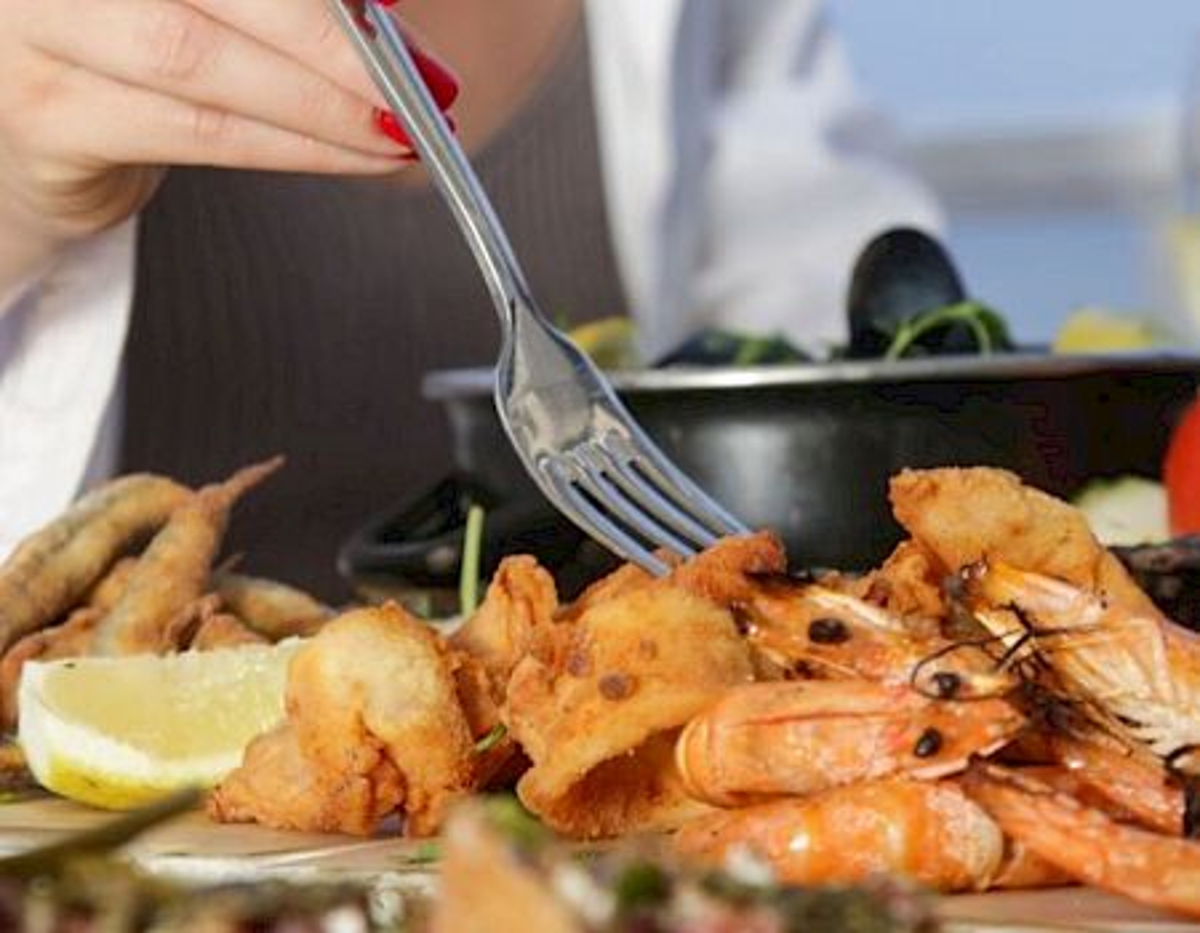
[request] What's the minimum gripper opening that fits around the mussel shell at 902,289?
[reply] 3.6 cm
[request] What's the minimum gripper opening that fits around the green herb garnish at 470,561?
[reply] 0.4 cm
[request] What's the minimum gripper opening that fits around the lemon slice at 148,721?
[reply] 2.9 cm
